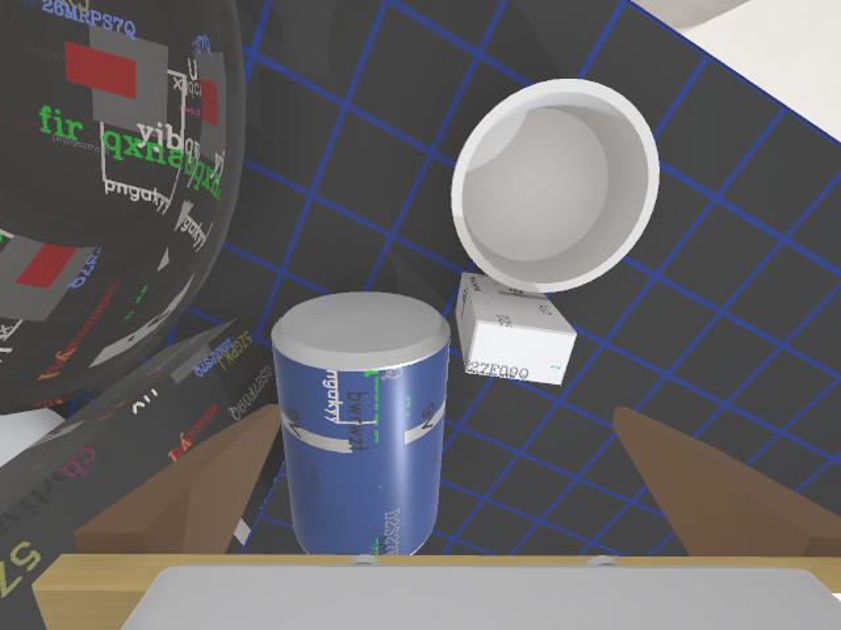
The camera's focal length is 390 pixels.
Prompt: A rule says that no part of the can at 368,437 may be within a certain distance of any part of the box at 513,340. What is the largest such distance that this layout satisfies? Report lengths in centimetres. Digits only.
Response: 0.5

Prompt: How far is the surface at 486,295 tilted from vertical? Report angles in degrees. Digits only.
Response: 0

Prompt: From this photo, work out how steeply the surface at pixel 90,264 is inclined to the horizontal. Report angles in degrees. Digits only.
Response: 47

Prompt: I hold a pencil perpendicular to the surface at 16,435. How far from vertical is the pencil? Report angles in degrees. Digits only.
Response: 78

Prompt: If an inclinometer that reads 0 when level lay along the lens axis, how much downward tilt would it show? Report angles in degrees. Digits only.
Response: 68

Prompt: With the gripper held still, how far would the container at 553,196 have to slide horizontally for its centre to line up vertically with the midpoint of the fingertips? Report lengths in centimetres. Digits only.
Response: 7.3

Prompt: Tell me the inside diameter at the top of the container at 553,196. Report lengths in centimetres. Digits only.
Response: 6.8

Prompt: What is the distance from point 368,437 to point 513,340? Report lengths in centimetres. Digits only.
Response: 6.3

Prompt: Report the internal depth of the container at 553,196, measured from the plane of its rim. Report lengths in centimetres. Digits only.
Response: 3.0

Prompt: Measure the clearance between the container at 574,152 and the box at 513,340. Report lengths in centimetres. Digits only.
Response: 0.5

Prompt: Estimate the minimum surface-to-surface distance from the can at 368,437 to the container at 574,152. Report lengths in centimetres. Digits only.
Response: 2.7

